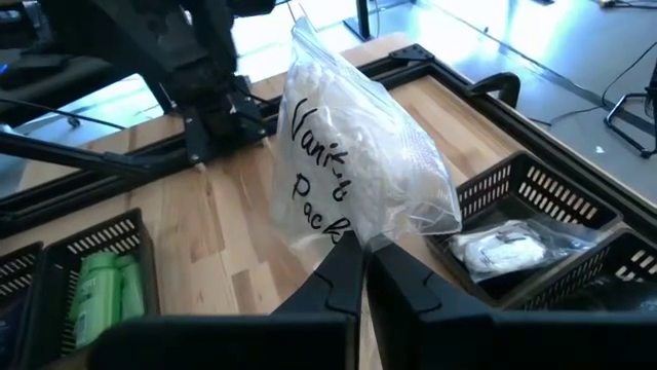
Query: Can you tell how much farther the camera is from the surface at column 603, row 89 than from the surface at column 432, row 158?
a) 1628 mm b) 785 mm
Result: a) 1628 mm
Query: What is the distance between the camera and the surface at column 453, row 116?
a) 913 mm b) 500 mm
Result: b) 500 mm
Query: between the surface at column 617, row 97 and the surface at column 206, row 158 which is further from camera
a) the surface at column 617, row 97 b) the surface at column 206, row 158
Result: a) the surface at column 617, row 97
